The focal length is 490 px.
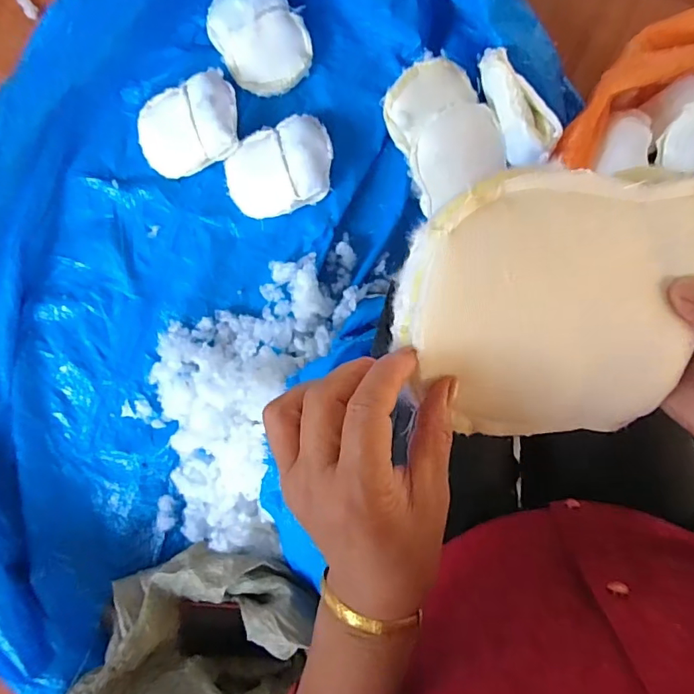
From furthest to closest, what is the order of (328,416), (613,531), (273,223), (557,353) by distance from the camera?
(273,223), (613,531), (557,353), (328,416)

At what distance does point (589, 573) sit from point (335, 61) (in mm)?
845

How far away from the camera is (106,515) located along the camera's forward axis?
2.835 ft

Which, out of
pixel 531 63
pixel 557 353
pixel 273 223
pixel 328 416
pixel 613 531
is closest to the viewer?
pixel 328 416

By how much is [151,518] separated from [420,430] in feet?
2.498

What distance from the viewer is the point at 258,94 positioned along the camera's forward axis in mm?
822

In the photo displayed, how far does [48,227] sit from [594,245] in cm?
92.1

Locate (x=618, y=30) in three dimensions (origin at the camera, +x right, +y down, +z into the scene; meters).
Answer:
(0.446, -0.519, 0.799)

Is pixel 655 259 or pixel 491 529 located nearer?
pixel 655 259

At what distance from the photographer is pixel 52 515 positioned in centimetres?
86.1

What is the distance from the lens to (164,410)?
30.99 inches

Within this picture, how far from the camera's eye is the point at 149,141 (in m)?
0.828

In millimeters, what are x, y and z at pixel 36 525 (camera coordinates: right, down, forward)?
(-539, 310, 845)

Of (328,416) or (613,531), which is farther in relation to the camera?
(613,531)

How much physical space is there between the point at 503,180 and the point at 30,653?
91.7cm

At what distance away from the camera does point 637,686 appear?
19.6 cm

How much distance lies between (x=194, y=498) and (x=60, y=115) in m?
0.685

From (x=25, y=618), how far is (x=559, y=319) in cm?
90.4

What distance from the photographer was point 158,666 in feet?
2.380

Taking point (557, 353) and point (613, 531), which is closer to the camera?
point (557, 353)

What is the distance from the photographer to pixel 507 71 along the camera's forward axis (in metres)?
0.661

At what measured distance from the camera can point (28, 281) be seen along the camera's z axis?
2.813 ft

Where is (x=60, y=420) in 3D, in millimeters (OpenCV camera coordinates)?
(-509, 131, 865)
